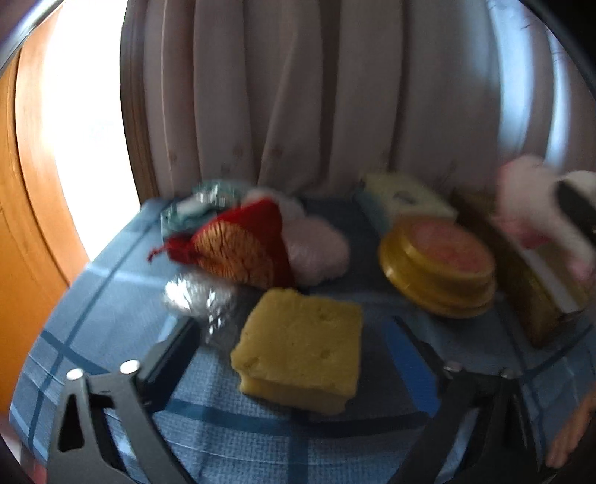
### How far is the blue checked cloth at (111, 298) from where the picture was taken?
17.7 cm.

### What's the camera's distance to the surface at (476, 194)?
29.7 cm.

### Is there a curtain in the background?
Yes, a pale curtain hangs at the back.

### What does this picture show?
A gripper with two dark fingers reaches toward a yellowish block, with a red and gold pouch, a round gold container and other items behind it.

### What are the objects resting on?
A blue checked cloth

### Tell me how far into the scene the surface at (220, 119) sits, measured from the camera.
24.3 cm.

